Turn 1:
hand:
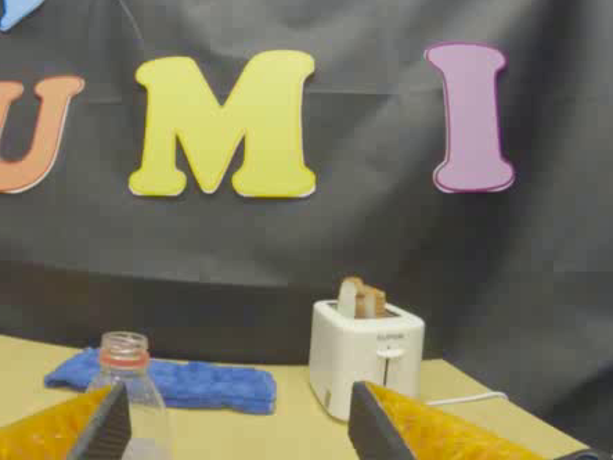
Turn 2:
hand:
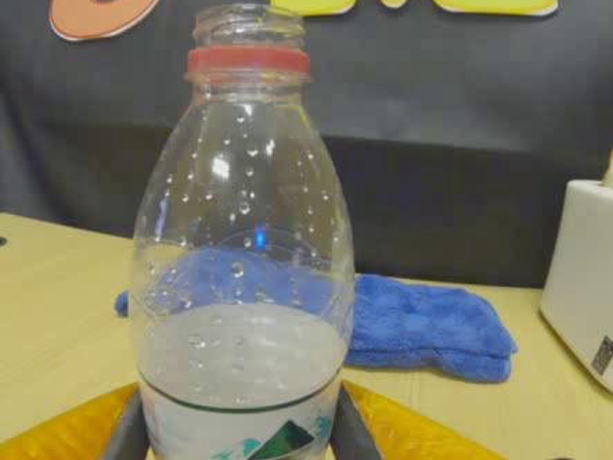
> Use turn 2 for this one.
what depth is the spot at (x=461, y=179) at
0.471 m.
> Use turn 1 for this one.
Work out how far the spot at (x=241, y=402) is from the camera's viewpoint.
0.601 m.
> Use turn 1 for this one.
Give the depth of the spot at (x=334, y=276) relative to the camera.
0.769 m.
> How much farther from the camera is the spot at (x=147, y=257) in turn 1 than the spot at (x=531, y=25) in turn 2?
0.371 m.
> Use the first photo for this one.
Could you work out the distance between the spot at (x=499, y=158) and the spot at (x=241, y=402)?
0.618 m.
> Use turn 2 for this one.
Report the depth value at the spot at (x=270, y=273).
0.099 m.
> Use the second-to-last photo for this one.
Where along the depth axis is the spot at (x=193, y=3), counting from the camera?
0.816 m.
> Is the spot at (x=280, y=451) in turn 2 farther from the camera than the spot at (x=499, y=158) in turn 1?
No.
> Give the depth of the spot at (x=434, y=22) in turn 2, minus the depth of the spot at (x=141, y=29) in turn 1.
-0.384 m.
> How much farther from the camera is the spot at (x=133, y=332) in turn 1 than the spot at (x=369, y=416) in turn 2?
0.657 m.
